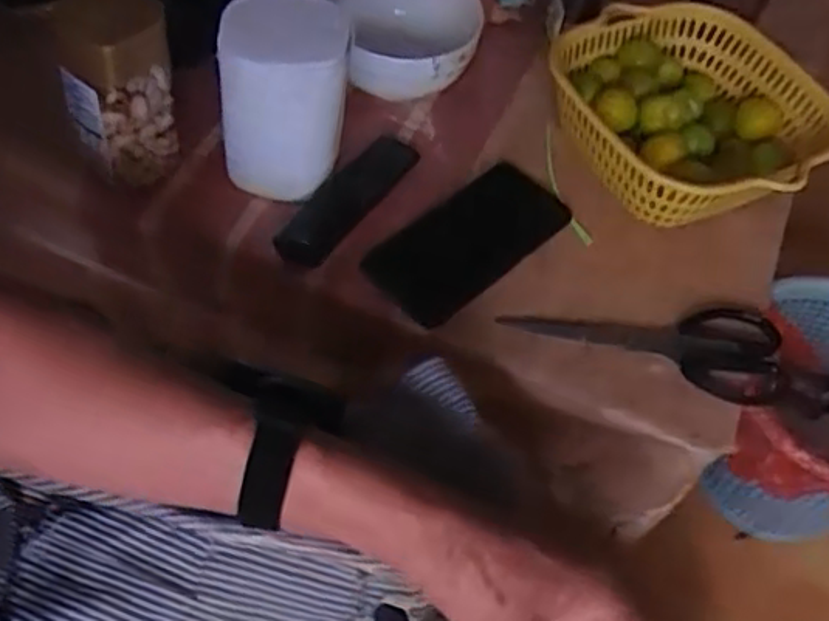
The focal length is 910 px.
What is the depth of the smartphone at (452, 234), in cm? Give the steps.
Edges: (389, 298), (538, 182)
Actual size across the view ≈ 14.2 cm
Size in the image = √((538 - 389)² + (298 - 182)²) = 189 px
Distance = focal length · actual size / size in the image = 910 · 14.2 / 189 = 68.4 cm
